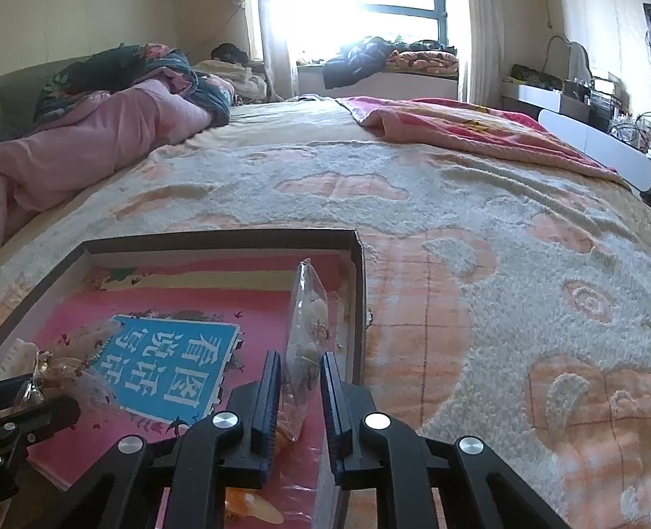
depth of the tray at <222, 236>: 26 cm
distance between the point at <211, 39> and the tray at <222, 236>: 278 cm
the point at <259, 101> depth value: 195 cm
nearer of the point at <395, 104> and the point at <265, 267>: the point at <265, 267>
sensor-to-point at <144, 276> distance: 27 cm
depth to the point at <156, 220>: 37 cm
camera range to the point at <463, 154>: 56 cm
